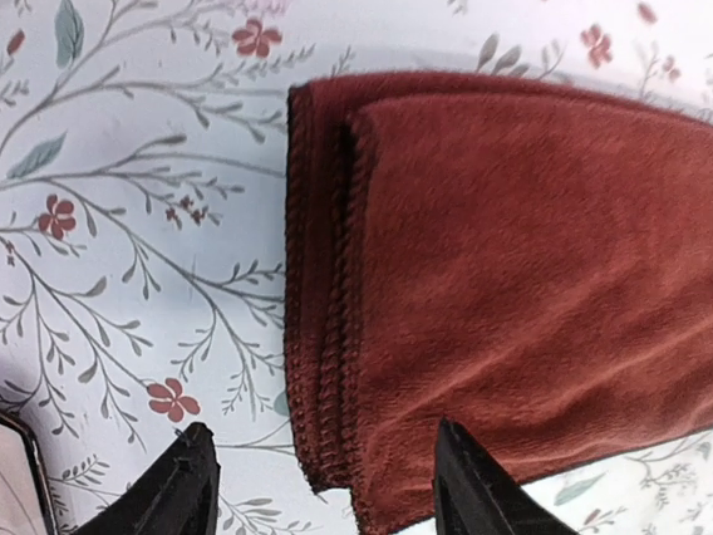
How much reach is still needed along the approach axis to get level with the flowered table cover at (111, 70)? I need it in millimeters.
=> 72 millimeters
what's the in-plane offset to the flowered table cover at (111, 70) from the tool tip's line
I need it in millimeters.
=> 72 millimeters left; 81 millimeters up
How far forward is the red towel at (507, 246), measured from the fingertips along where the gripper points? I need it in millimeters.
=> 48 millimeters
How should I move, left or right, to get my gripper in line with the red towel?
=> Right
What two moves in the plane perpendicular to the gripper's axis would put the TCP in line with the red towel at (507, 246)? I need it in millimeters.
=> 57 millimeters right; 28 millimeters up
